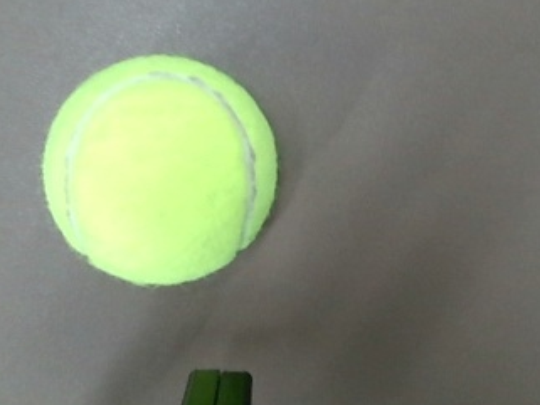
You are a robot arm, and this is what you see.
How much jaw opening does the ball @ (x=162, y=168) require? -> 2.6 inches
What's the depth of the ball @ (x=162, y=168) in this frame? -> 6.6 inches
